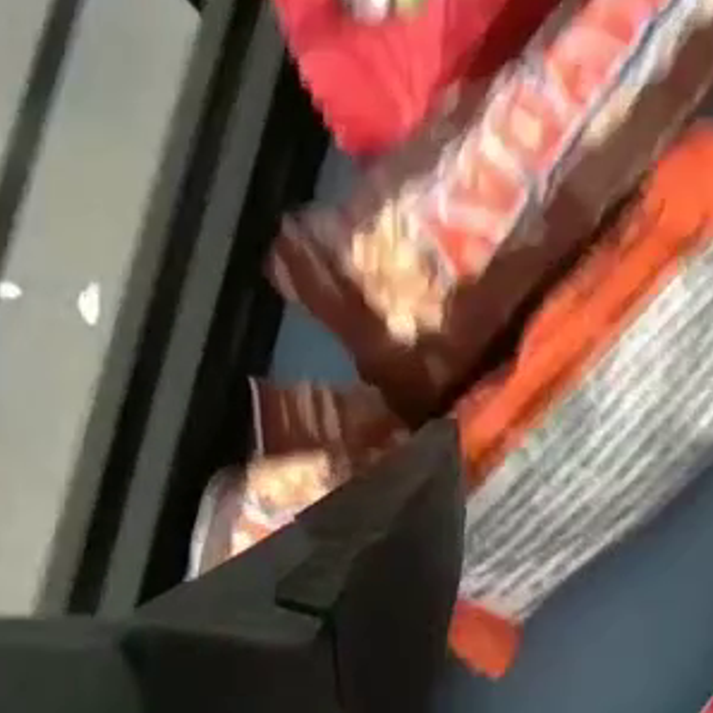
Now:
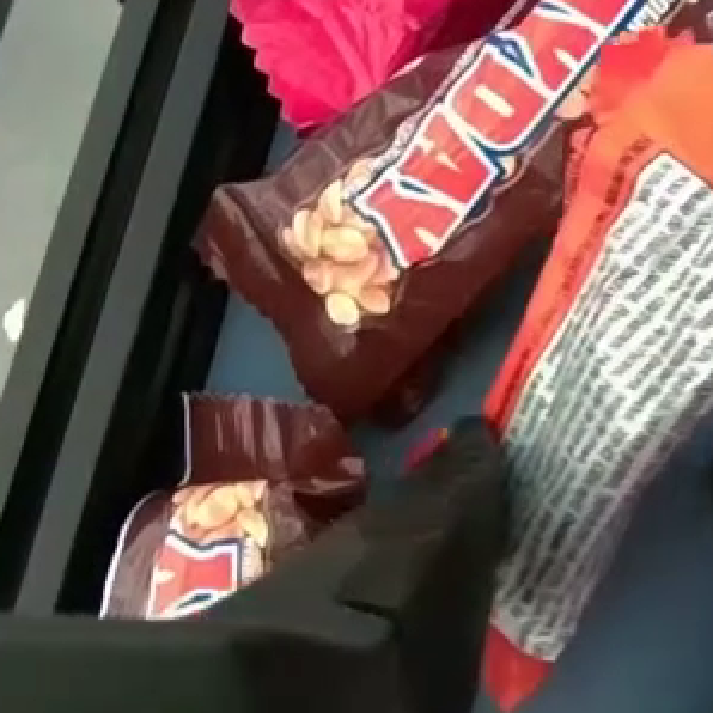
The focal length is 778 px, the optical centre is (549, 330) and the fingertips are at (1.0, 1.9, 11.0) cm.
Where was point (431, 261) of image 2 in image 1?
[478, 277]
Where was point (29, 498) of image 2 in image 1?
[130, 473]
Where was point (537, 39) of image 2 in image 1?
[564, 66]
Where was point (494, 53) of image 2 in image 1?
[526, 81]
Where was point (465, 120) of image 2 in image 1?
[502, 146]
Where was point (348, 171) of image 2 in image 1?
[400, 198]
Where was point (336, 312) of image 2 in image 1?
[394, 324]
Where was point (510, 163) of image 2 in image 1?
[543, 185]
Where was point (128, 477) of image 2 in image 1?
[203, 446]
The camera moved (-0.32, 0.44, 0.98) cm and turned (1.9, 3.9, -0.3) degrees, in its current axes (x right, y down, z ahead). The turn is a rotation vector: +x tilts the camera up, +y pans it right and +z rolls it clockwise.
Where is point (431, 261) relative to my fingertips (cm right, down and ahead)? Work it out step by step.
Match in image 1: (478, 277)
Lens distortion: small
Corrected for the turn = (478, 277) rotated by (-1.9, -3.9, 0.3) degrees = (425, 302)
Shift in y = 302 - 261 = 41 px
Pixels from centre = 302 - 330 = -28 px
Depth = (focal length * move down - pixels from centre * move ahead) / shift = (778 * 0.44 - (-28) * 0.98) / 41 = (342.32 - (-27.44)) / 41 = 369.76 / 41 = 9.0 cm
Right of the camera = (x - centre x) * depth / focal length = (431 - 549) * 9.0 / 778 = -1.4 cm
Down from the camera = (y - centre y) * depth / focal length = (261 - 330) * 9.0 / 778 = -0.8 cm
From the fingertips = (right, down, depth) - fingertips = (-1.4, -0.8, 9.0) - (1.0, 1.9, 11.0) = (-2.4, -2.7, -2.0) cm
Would the fingertips close on that exact spot? no
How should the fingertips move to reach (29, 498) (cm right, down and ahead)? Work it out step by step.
Match in image 1: (130, 473)
Lens distortion: small, but there's too little parallax to triangulate reliably
Estimated depth: about 10.8 cm
Right of the camera = (x - centre x) * depth / focal length = (29 - 549) * 10.8 / 778 = -7.2 cm
Down from the camera = (y - centre y) * depth / focal length = (498 - 330) * 10.8 / 778 = 2.3 cm
From the fingertips = (right, down, depth) - fingertips = (-7.2, 2.3, 10.8) - (1.0, 1.9, 11.0) = (-8.2, 0.4, -0.2) cm
Would the fingertips close on that exact spot? no
